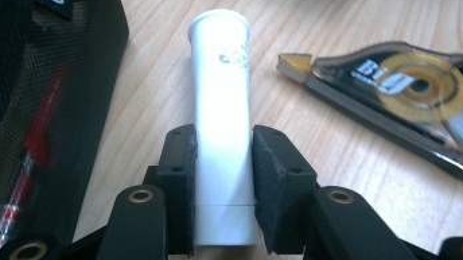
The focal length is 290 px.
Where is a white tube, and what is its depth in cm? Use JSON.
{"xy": [218, 30], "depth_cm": 10.1}
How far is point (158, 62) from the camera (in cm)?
14.2
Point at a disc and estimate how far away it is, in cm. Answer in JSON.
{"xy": [421, 90], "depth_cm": 10.6}
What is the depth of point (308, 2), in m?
0.15
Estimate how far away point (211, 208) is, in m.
0.09
